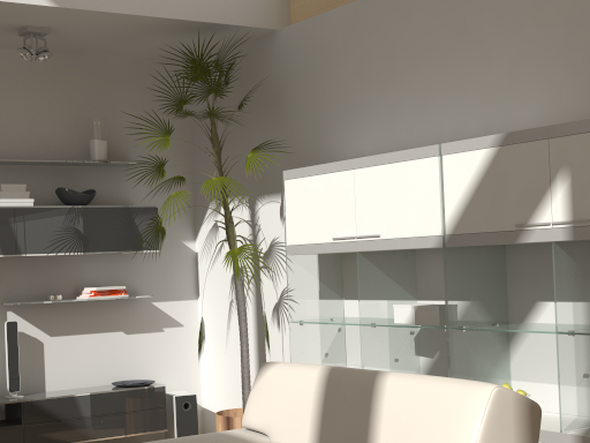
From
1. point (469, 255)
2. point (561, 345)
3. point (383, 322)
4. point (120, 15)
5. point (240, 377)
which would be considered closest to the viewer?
point (561, 345)

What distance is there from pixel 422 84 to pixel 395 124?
0.91ft

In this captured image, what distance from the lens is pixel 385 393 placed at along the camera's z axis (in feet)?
11.5

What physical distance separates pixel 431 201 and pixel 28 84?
305cm

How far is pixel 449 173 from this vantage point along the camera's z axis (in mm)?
4772

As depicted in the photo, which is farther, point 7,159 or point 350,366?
point 7,159

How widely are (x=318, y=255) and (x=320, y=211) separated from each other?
17.8 inches

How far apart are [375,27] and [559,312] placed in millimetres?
2141

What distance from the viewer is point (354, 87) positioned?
5.91 metres

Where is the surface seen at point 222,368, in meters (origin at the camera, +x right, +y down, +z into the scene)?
(-0.50, 1.02, 7.03)

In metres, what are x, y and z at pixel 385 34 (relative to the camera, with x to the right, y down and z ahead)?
(0.49, -1.02, 5.70)

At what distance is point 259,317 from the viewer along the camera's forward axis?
6673mm

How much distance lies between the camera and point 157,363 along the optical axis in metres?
7.05

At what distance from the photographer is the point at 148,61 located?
282 inches

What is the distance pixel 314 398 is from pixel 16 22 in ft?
10.6

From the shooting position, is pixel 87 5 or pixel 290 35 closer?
pixel 87 5

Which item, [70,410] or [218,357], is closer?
[70,410]

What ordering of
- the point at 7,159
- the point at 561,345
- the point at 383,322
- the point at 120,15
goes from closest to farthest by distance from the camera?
the point at 561,345 < the point at 383,322 < the point at 120,15 < the point at 7,159

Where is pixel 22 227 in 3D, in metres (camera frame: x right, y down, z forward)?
(-1.68, 0.04, 6.20)

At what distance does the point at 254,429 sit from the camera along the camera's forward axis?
4.00 m

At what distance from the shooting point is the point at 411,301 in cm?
549

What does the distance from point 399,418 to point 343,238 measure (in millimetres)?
2047

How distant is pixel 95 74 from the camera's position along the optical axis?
272 inches
